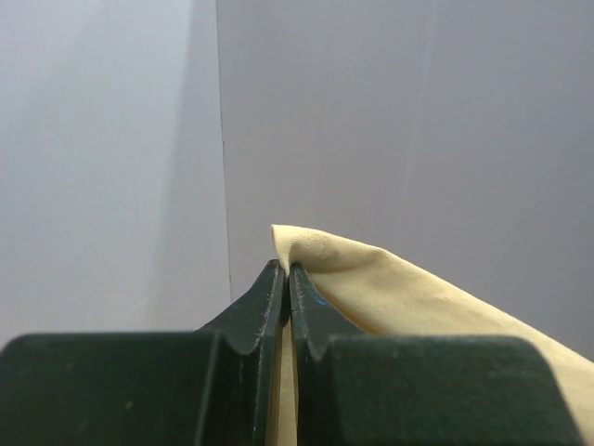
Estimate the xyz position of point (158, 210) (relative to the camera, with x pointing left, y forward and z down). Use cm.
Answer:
(21.4, 59.1, -2.6)

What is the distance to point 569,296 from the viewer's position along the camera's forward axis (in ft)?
2.425

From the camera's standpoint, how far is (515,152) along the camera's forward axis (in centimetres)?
67.0

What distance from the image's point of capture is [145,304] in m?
0.579

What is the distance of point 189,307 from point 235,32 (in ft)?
1.796

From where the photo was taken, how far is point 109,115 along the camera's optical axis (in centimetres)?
46.8

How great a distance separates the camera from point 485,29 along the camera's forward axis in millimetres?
617

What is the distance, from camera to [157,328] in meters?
0.619

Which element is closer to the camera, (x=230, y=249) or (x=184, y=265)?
(x=184, y=265)

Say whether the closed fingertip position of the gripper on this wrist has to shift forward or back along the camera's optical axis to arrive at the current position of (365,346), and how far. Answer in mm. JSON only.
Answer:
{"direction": "back", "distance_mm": 113}

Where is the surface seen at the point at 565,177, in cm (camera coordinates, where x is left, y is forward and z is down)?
(-51.0, 66.5, -9.1)

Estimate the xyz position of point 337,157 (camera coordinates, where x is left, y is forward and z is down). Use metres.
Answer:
(-0.098, 0.746, -0.141)

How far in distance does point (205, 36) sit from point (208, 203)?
318 mm

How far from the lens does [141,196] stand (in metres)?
0.546

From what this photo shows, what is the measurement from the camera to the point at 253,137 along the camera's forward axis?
770 millimetres

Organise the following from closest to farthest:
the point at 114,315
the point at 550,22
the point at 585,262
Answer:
the point at 114,315 < the point at 550,22 < the point at 585,262

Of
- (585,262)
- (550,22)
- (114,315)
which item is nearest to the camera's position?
(114,315)

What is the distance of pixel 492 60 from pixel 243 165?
0.510m

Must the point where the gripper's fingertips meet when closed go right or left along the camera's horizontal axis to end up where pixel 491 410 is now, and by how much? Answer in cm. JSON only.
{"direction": "right", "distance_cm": 1.8}

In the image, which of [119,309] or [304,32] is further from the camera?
[304,32]

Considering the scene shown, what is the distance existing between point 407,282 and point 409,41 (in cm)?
63.7

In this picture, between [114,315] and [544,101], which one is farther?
[544,101]

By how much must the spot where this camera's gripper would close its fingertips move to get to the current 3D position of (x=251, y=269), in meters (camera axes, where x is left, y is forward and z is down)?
(0.090, 0.738, 0.088)

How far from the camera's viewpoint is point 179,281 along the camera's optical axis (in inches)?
26.57

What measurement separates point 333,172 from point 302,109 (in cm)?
14.2

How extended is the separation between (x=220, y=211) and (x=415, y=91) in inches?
18.51

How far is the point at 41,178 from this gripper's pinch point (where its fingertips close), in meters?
0.358
